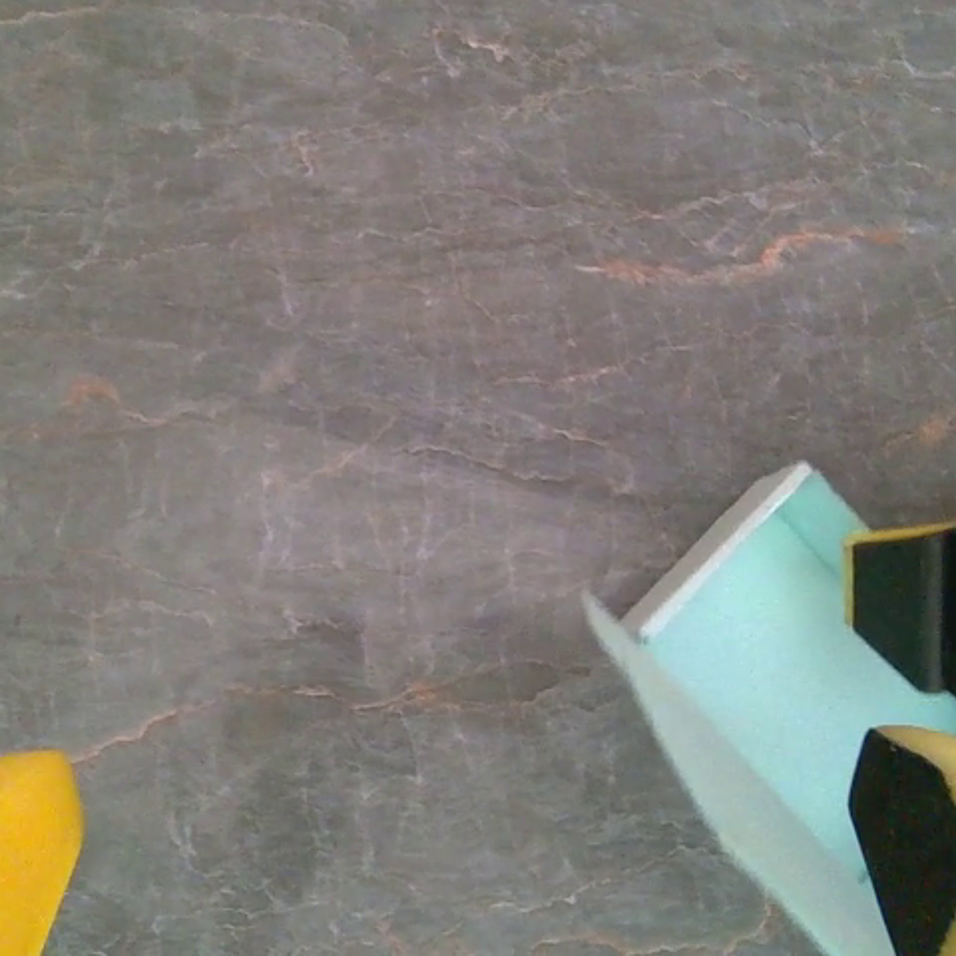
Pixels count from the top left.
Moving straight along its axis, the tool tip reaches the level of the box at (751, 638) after two hundred five millimetres.
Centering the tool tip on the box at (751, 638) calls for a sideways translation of one hundred twenty-four millimetres to the right.
